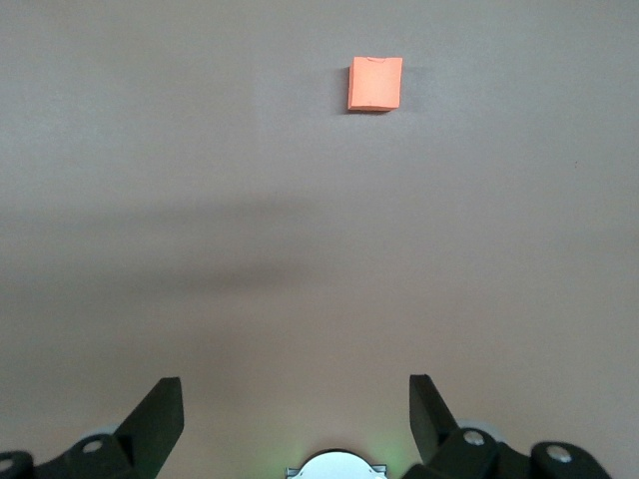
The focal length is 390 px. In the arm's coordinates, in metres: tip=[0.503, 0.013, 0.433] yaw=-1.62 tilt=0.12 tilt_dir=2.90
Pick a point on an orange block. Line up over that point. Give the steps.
Orange block: at (375, 77)
Spot straight below the gripper: (318, 211)
Offset right in the image: about 0.077 m
Offset up in the image: about 0.184 m
Image right, in the arm's axes = (cos(yaw), sin(yaw)) = (cos(-1.62), sin(-1.62)) = (-0.049, -0.999)
Image up, in the arm's axes = (-sin(yaw), cos(yaw)) = (0.999, -0.049)
Move = offset right * image right + offset up * image up = 0.077 * (-0.049, -0.999) + 0.184 * (0.999, -0.049) = (0.180, -0.086) m
New position = tip + move = (0.503, 0.013) + (0.180, -0.086) = (0.683, -0.073) m
Distance to move = sqrt(0.180^2 + (-0.086)^2) = 0.199 m
Already lined up (within 0.02 m)? 0.199 >= 0.02, so no
